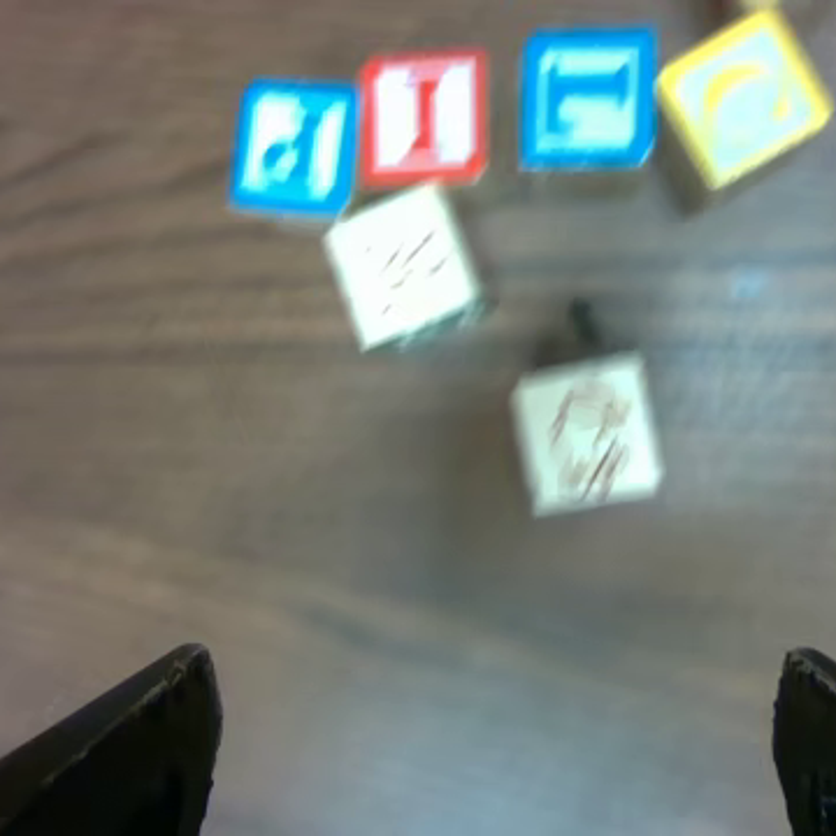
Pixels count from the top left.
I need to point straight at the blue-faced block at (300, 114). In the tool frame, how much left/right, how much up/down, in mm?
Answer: left: 47 mm / up: 62 mm
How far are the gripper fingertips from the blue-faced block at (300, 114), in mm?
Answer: 145 mm
